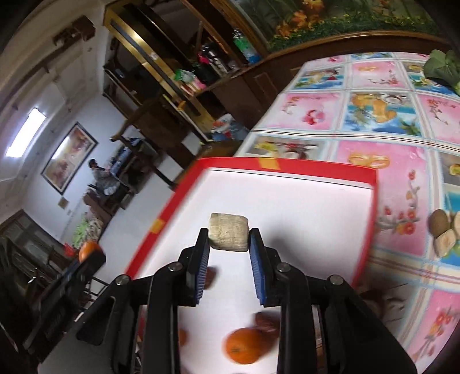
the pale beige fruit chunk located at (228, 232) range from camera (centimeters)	11
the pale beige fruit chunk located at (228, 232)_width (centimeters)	3
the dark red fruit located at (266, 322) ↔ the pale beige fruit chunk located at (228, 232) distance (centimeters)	8
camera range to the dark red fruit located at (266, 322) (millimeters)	103
